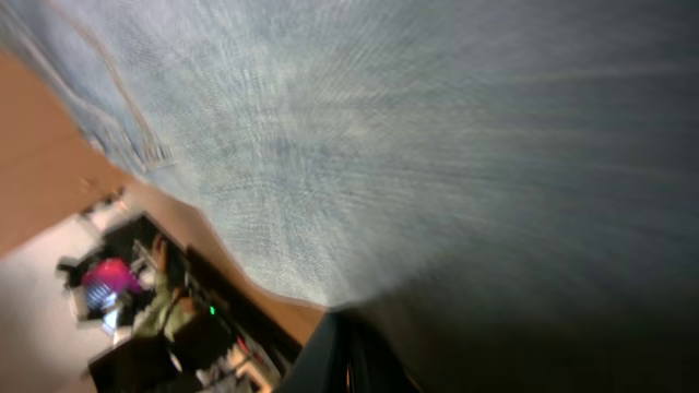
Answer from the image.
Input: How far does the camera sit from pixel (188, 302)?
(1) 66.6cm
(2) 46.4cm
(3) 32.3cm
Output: (2) 46.4cm
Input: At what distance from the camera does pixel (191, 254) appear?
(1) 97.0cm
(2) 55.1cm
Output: (2) 55.1cm
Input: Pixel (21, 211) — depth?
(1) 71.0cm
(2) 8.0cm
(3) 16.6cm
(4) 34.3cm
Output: (1) 71.0cm
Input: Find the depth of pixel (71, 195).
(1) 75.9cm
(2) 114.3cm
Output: (1) 75.9cm
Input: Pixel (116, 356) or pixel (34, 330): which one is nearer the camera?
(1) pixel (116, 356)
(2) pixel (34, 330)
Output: (1) pixel (116, 356)
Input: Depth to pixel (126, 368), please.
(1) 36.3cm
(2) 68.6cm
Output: (1) 36.3cm
